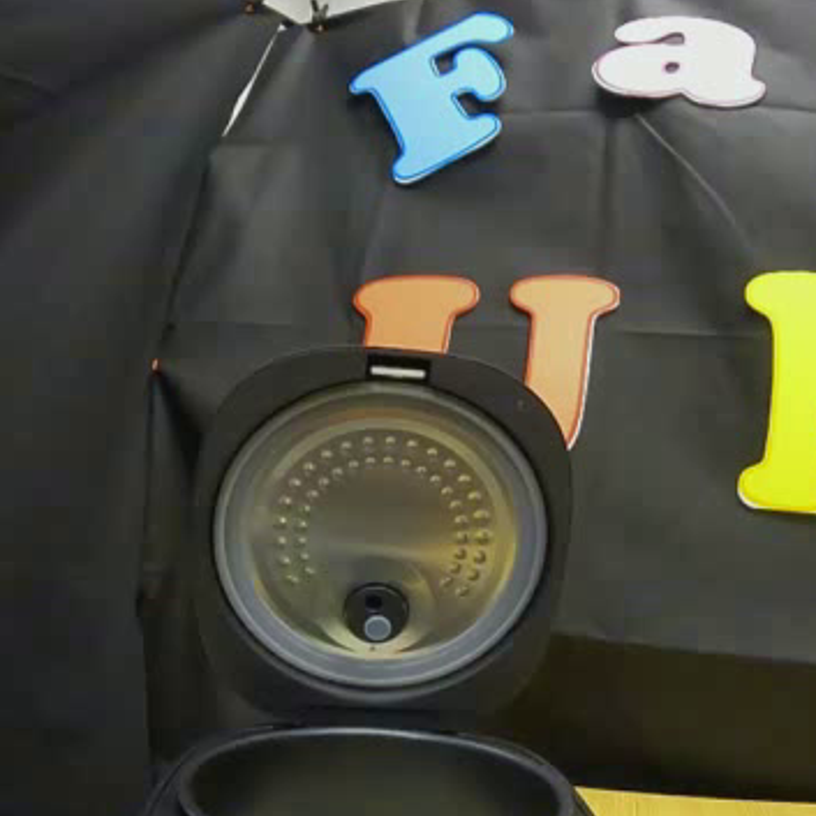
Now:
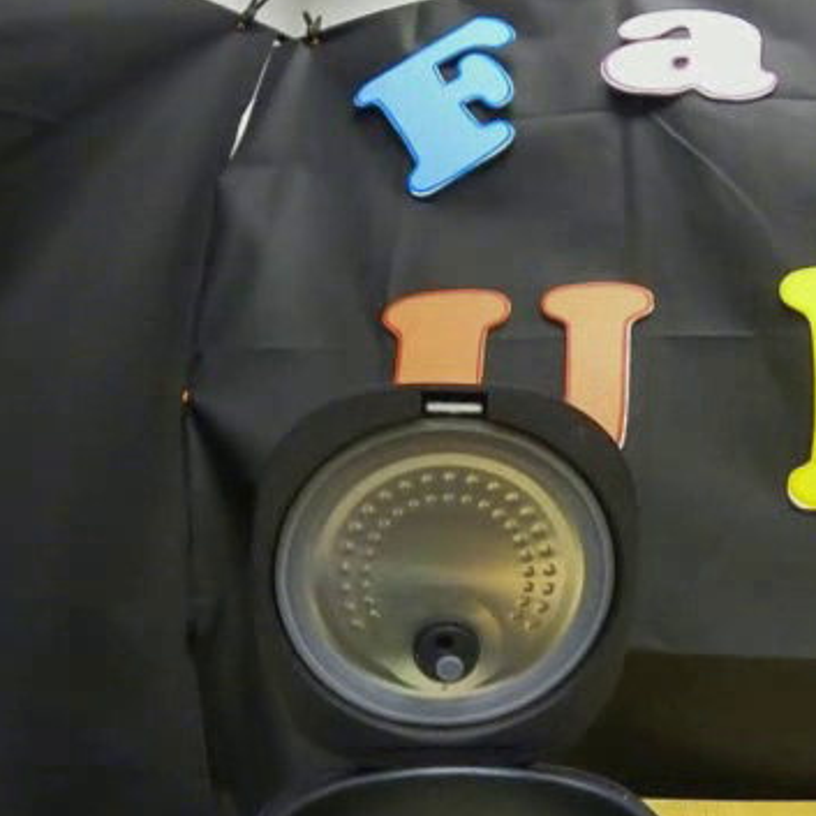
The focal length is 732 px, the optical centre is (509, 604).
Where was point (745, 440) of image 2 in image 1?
[700, 437]
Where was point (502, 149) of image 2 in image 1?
[487, 141]
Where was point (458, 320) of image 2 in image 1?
[427, 304]
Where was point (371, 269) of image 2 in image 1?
[347, 251]
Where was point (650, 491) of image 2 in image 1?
[599, 479]
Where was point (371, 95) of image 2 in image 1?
[366, 83]
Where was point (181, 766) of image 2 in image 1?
[122, 733]
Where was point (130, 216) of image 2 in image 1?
[120, 185]
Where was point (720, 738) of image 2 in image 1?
[656, 732]
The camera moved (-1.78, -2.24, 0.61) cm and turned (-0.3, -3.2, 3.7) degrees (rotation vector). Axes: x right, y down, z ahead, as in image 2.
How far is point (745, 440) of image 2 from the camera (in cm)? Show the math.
In image 1: (700, 437)
Lens distortion: too large to triangulate
Estimated depth ~ 67.6 cm
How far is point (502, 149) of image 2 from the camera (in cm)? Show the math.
In image 1: (487, 141)
Lens distortion: too large to triangulate
Estimated depth ~ 73.8 cm
